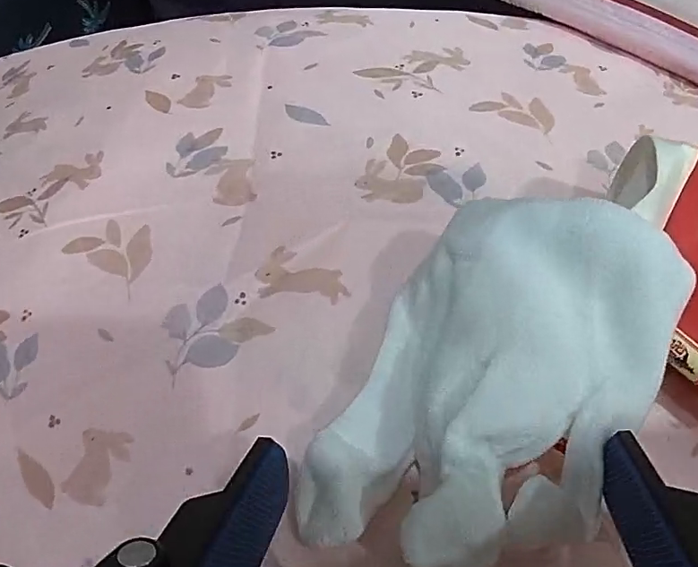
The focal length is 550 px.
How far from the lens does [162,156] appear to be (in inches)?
7.86

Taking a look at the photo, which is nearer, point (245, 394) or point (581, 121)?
point (245, 394)

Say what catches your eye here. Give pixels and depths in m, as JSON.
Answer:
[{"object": "crumpled white tissue", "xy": [512, 358], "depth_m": 0.116}, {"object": "pink rabbit-print tablecloth", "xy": [82, 340], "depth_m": 0.158}]

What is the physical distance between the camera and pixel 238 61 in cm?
23.2

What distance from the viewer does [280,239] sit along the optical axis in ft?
0.580

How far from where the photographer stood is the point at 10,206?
190 mm

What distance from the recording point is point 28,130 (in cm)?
21.8

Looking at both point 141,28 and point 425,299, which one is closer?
point 425,299

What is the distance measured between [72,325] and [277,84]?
12.7 cm

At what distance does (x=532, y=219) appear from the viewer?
130 mm

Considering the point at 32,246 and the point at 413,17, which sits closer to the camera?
the point at 32,246

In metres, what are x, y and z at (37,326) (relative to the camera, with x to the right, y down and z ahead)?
(-0.103, 0.013, 0.160)

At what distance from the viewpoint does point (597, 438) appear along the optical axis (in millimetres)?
109

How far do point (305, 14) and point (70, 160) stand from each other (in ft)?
0.444

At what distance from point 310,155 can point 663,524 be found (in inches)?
6.46

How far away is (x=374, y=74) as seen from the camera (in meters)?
0.224

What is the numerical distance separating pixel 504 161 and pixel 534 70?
2.67 inches

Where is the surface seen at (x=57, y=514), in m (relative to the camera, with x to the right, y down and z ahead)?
(-0.084, 0.062, 0.128)
